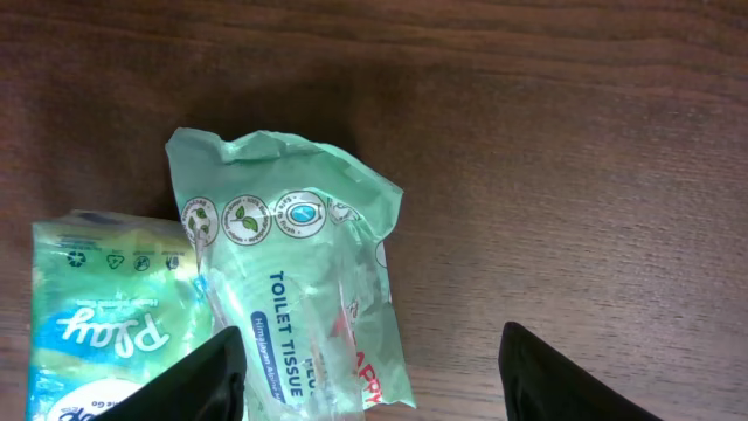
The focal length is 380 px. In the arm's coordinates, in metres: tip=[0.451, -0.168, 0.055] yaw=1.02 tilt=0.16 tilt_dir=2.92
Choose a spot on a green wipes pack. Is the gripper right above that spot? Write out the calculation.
Green wipes pack: at (289, 209)
Where the gripper would land: (378, 270)
Gap right in the image: about -0.024 m
Gap up in the image: about 0.029 m
Image right, in the arm's axes = (cos(yaw), sin(yaw)) = (cos(1.02), sin(1.02)) = (0.523, 0.852)
Image up, in the arm's axes = (-sin(yaw), cos(yaw)) = (-0.852, 0.523)
Move = gap right * image right + gap up * image up = -0.024 * (0.523, 0.852) + 0.029 * (-0.852, 0.523) = (-0.037, -0.005) m
Target = tip + move = (0.451, -0.168) + (-0.037, -0.005) = (0.414, -0.173) m
Distance to move = sqrt((-0.037)^2 + (-0.005)^2) = 0.037 m
Lined up (within 0.02 m)? 0.037 >= 0.02, so no
